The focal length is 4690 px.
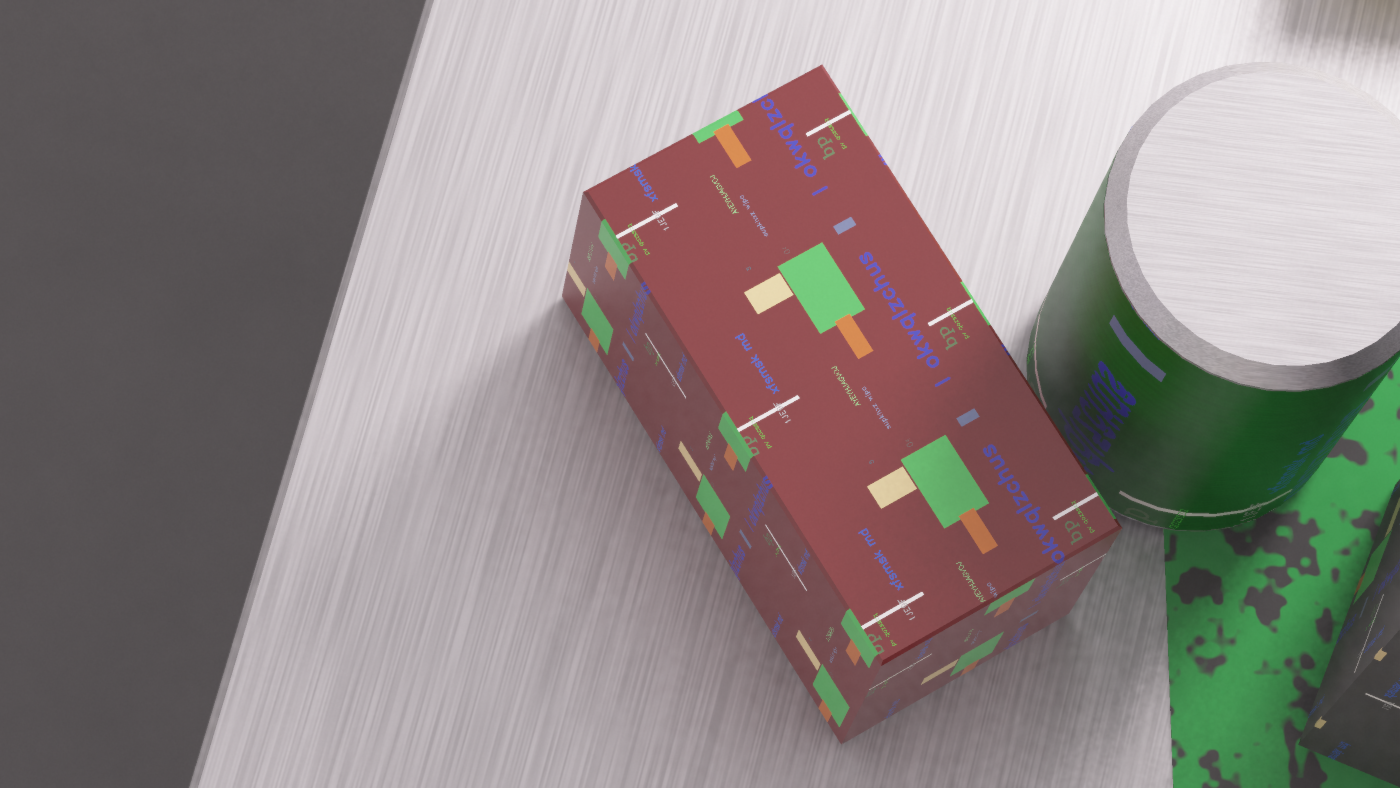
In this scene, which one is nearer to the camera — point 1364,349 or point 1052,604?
point 1364,349

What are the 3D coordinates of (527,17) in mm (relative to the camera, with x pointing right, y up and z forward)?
(-41, 89, 1102)

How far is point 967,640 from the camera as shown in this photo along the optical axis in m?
1.022

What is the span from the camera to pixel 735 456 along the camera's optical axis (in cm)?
101.1

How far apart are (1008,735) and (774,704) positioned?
5.3 cm

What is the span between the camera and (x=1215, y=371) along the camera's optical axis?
976 millimetres

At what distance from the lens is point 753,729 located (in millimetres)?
1053

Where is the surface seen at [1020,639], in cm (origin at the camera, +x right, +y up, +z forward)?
(7.3, -5.6, 106.2)

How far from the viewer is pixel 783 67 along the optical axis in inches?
43.49

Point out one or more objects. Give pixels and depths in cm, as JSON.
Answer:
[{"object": "box", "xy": [833, 402], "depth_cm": 100.6}]

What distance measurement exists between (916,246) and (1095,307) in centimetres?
4.3

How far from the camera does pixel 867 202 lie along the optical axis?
1.022 m

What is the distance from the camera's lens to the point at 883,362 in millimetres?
1010

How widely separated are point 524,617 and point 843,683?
0.079 metres

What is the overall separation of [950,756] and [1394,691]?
4.19 inches

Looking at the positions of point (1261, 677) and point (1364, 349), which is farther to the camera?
point (1261, 677)

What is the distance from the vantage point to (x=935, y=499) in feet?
3.285
